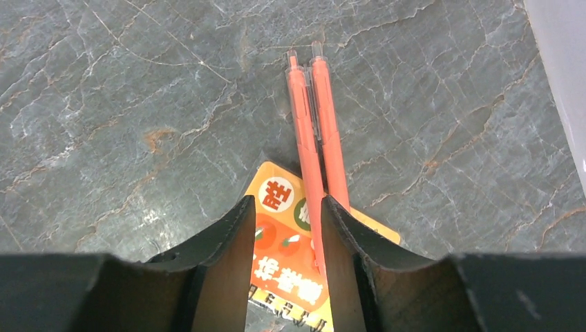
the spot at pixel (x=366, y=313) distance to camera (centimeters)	6.0
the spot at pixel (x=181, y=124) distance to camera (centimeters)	18.6
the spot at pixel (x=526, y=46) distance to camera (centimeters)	20.3
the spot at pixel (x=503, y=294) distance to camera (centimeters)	3.1
